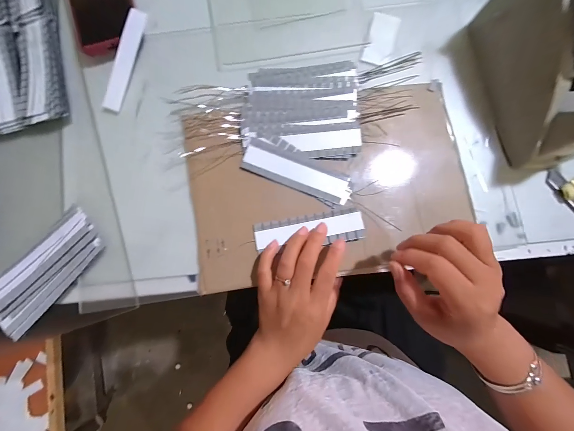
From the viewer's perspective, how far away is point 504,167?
30.6 centimetres

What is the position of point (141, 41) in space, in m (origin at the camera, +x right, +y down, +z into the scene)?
(-0.189, -0.225, 0.315)

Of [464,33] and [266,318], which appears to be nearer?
[266,318]

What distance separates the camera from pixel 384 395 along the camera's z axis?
22.1 cm

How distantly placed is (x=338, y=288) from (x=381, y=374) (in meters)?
0.093

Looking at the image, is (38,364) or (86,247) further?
(38,364)

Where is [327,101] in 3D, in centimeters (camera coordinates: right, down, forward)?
(5.1, -14.4, 30.6)

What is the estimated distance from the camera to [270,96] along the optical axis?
305mm

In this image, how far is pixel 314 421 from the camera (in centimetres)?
20.7

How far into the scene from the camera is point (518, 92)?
282mm

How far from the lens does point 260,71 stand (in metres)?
0.307

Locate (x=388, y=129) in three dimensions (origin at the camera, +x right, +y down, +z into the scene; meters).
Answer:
(0.128, -0.108, 0.305)

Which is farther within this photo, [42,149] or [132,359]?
[132,359]

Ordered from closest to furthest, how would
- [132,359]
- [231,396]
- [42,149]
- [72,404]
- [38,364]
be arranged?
[231,396]
[42,149]
[38,364]
[72,404]
[132,359]

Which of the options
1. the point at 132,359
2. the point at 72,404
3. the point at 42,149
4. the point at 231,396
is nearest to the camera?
the point at 231,396

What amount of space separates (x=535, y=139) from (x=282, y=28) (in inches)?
13.49

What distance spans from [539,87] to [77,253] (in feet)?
1.779

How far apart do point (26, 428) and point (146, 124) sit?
829mm

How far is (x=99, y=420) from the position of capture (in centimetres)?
83.1

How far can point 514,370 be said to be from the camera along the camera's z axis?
0.223 m

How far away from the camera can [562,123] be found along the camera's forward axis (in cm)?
25.4

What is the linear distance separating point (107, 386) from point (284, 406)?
1144 mm

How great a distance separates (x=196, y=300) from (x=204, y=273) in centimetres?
89.2
